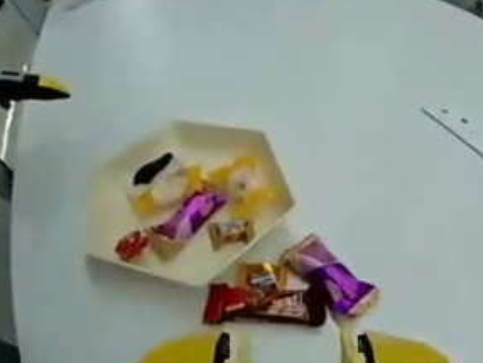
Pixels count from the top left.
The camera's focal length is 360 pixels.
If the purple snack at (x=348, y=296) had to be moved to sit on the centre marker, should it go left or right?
Left.
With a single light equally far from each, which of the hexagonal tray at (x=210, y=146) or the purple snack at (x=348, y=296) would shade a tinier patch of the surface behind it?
The purple snack.
